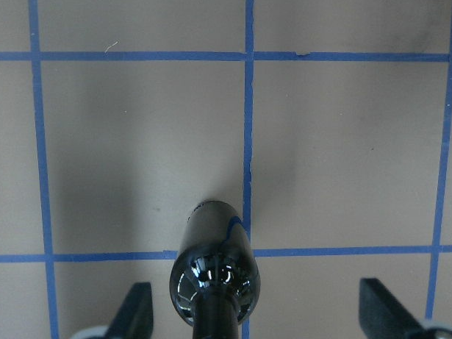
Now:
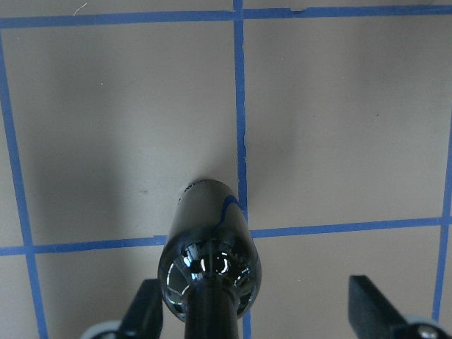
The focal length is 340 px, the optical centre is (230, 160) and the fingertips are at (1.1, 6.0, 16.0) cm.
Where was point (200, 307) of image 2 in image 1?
[206, 312]
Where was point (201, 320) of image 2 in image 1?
[207, 324]
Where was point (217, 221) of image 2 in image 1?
[223, 238]
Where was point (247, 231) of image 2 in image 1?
[249, 248]
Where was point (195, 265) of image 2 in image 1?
[202, 274]
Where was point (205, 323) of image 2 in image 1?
[210, 327]
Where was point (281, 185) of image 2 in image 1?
[282, 209]
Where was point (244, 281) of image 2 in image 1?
[245, 292]
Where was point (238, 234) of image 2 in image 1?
[241, 251]
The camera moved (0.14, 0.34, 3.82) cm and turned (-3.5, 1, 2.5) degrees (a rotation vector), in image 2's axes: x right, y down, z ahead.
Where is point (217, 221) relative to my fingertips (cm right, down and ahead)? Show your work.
In image 1: (223, 238)
Lens distortion: small
Corrected for the turn = (223, 238) rotated by (3.5, -1, -2.5) degrees = (220, 217)
Shift in y = 217 − 221 = -4 px, too small to triangulate
Estimated depth ≈ 24.9 cm
Right of the camera = (x − centre x) × depth / focal length = (217 − 230) × 24.9 / 340 = -1.0 cm
Down from the camera = (y − centre y) × depth / focal length = (221 − 160) × 24.9 / 340 = 4.5 cm
From the fingertips = (right, down, depth) − fingertips = (-1.0, 4.5, 24.9) − (1.1, 6.0, 16.0) = (-2.1, -1.5, 8.9) cm
Between the fingers? no
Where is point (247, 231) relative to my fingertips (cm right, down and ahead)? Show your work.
In image 1: (249, 248)
Lens distortion: small
Corrected for the turn = (249, 248) rotated by (3.5, -1, -2.5) degrees = (246, 225)
Shift in y = 225 − 231 = -6 px, too small to triangulate
Estimated depth ≈ 26.4 cm
Right of the camera = (x − centre x) × depth / focal length = (247 − 230) × 26.4 / 340 = 1.3 cm
Down from the camera = (y − centre y) × depth / focal length = (231 − 160) × 26.4 / 340 = 5.5 cm
From the fingertips = (right, down, depth) − fingertips = (1.3, 5.5, 26.4) − (1.1, 6.0, 16.0) = (0.2, -0.5, 10.4) cm
Between the fingers? no
